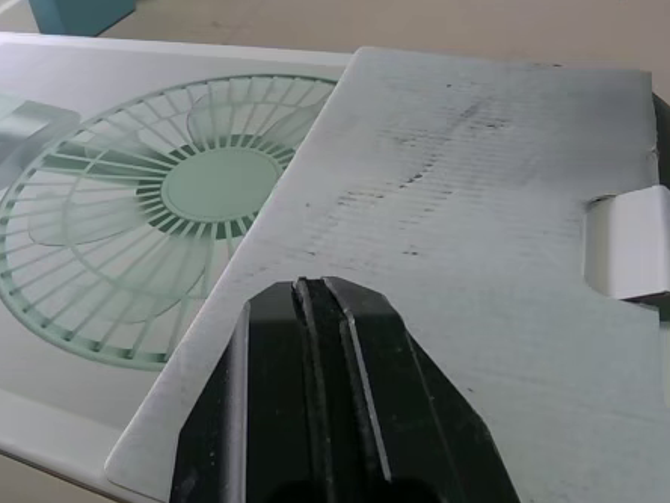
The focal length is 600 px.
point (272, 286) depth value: 104 mm
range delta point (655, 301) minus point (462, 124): -47 mm
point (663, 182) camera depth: 147 mm
